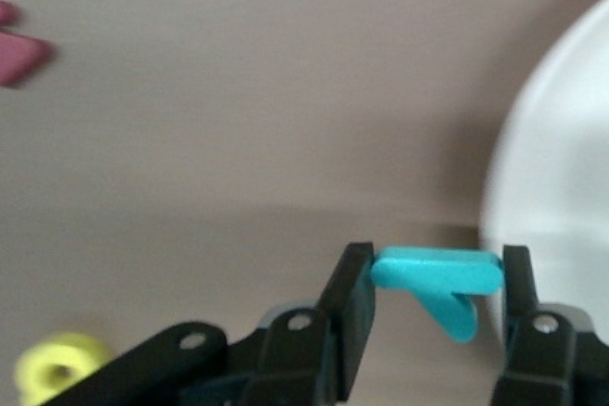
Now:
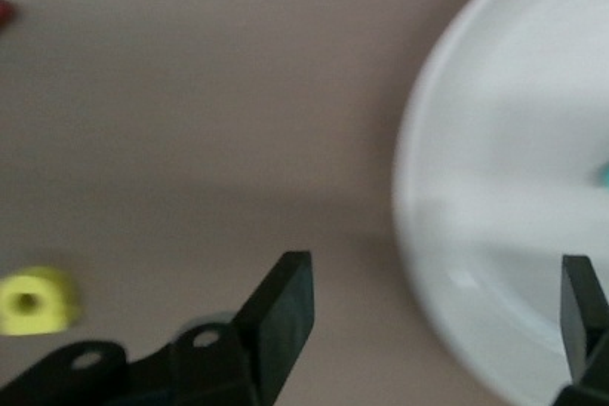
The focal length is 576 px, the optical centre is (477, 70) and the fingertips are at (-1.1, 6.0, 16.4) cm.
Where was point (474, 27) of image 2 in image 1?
[571, 56]
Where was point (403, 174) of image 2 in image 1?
[497, 206]
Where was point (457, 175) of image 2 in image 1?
[542, 207]
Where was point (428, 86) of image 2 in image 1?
[525, 112]
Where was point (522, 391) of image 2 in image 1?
out of view
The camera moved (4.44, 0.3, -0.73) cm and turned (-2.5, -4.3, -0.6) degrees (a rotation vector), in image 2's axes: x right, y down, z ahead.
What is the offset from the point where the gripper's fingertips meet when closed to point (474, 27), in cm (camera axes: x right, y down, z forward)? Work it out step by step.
Same point in image 1: (571, 56)
Lens distortion: small
With the camera's turn undone = (571, 56) rotated by (2.5, 4.3, 0.6) degrees = (617, 32)
Shift in x = 617 − 474 = 143 px
Pixels from centre = 617 − 477 = 140 px
Depth = (focal length × move right − pixels from centre × move ahead) ÷ shift = (576 × 4.44 − 140 × (-0.73)) ÷ 143 = (2557.44 − (-102.2)) ÷ 143 = 2659.64 ÷ 143 = 18.6 cm
Right of the camera = (x − centre x) × depth ÷ focal length = (474 − 477) × 18.6 ÷ 576 = -0.1 cm
Down from the camera = (y − centre y) × depth ÷ focal length = (27 − 70) × 18.6 ÷ 576 = -1.4 cm
From the fingertips = (right, down, depth) − fingertips = (-0.1, -1.4, 18.6) − (-1.1, 6.0, 16.4) = (1.0, -7.4, 2.2) cm
Would closing now pinch that exact spot? no
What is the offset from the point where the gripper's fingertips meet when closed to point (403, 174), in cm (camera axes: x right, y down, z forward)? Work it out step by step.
Same point in image 1: (497, 206)
Lens distortion: small
With the camera's turn undone = (497, 206) rotated by (2.5, 4.3, 0.6) degrees = (539, 181)
Shift in x = 539 − 403 = 136 px
Pixels from centre = 539 − 477 = 62 px
Depth = (focal length × move right − pixels from centre × move ahead) ÷ shift = (576 × 4.44 − 62 × (-0.73)) ÷ 136 = (2557.44 − (-45.26)) ÷ 136 = 2602.7 ÷ 136 = 19.1 cm
Right of the camera = (x − centre x) × depth ÷ focal length = (403 − 477) × 19.1 ÷ 576 = -2.5 cm
Down from the camera = (y − centre y) × depth ÷ focal length = (174 − 70) × 19.1 ÷ 576 = 3.4 cm
From the fingertips = (right, down, depth) − fingertips = (-2.5, 3.4, 19.1) − (-1.1, 6.0, 16.4) = (-1.4, -2.6, 2.7) cm
Would closing now pinch that exact spot? no
